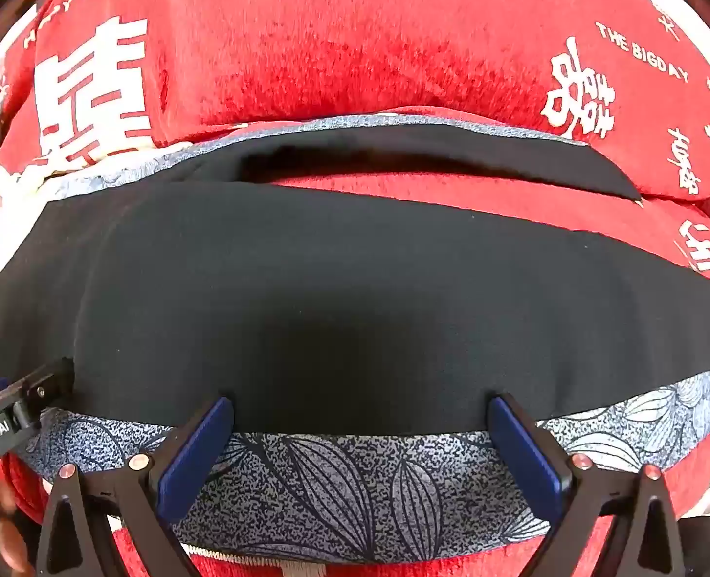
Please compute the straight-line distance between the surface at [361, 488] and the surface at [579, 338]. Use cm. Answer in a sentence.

The 3D distance between the surface at [361, 488] and the surface at [579, 338] comes to 13.4 centimetres.

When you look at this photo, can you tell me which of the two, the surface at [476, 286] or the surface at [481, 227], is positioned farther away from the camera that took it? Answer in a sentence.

Seen from the camera, of the surface at [476, 286] and the surface at [481, 227] the further one is the surface at [481, 227].

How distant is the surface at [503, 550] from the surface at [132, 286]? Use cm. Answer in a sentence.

The estimated distance from the surface at [503, 550] to the surface at [132, 286] is 22.9 centimetres.

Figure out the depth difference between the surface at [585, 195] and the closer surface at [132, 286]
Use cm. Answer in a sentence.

The additional distance from the camera to the surface at [585, 195], beyond the surface at [132, 286], is 11.0 centimetres.

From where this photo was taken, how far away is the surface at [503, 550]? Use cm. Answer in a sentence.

By my estimate, the surface at [503, 550] is 7.8 centimetres from the camera.

